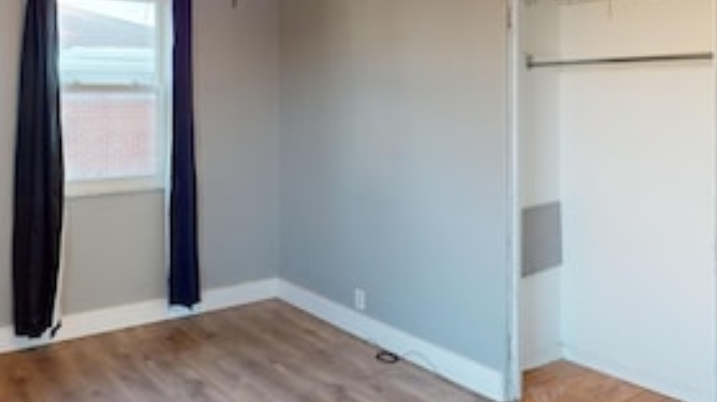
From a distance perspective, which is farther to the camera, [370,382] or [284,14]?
[284,14]

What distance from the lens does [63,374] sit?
10.8 feet

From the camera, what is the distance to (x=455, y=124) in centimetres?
357

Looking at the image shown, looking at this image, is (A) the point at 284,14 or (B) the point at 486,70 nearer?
(B) the point at 486,70

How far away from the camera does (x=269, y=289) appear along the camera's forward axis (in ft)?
15.9

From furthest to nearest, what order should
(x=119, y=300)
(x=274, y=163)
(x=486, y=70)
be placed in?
(x=274, y=163), (x=119, y=300), (x=486, y=70)

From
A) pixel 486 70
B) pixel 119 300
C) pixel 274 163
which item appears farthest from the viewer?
pixel 274 163

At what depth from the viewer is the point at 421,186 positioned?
379cm

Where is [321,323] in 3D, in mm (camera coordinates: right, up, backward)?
(-295, -811, -4423)

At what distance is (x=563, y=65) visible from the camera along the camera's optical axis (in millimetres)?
3912

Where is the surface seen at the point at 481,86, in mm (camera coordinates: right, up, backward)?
(562, 582, -3422)

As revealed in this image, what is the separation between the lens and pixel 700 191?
3.61 metres

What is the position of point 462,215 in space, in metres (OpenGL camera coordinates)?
(0.49, -0.06, -3.59)

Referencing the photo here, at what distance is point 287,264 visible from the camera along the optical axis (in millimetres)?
4788

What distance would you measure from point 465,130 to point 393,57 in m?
0.67

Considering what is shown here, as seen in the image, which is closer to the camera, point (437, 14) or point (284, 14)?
point (437, 14)

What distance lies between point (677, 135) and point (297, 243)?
2.33 meters

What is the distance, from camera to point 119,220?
3.97 metres

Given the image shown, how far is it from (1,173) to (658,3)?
361 cm

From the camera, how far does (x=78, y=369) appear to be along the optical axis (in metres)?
3.36

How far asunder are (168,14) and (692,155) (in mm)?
3031

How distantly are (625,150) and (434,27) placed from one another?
119 cm

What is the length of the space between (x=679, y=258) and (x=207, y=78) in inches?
113
